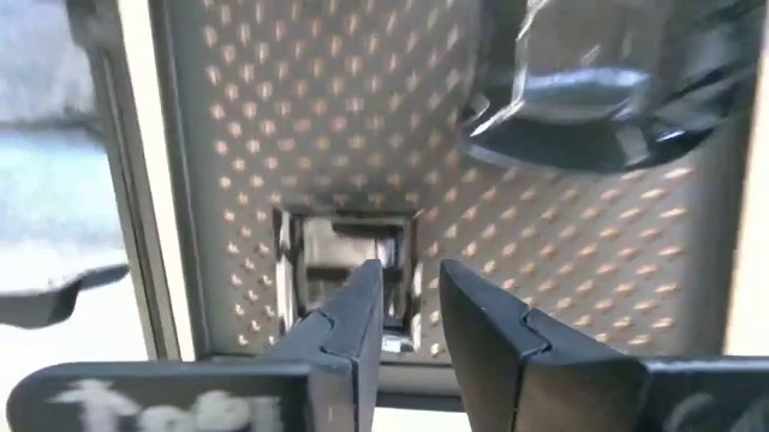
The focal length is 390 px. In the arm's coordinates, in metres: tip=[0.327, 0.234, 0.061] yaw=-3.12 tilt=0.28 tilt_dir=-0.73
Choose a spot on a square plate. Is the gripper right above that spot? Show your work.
Square plate: at (321, 259)
Going straight down, the gripper lands at: (439, 232)
Gap right in the image: about -0.053 m
Gap up in the image: about -0.015 m
Image right, in the arm's axes = (cos(yaw), sin(yaw)) = (cos(-3.12), sin(-3.12)) = (-1.000, -0.022)
Image up, in the arm's axes = (-sin(yaw), cos(yaw)) = (0.022, -1.000)
Move = gap right * image right + gap up * image up = -0.053 * (-1.000, -0.022) + (-0.015) * (0.022, -1.000) = (0.053, 0.016) m
New position = tip + move = (0.327, 0.234) + (0.053, 0.016) = (0.380, 0.250) m
Distance to move = sqrt(0.053^2 + 0.016^2) = 0.055 m
Lined up (within 0.02 m)? 0.055 >= 0.02, so no
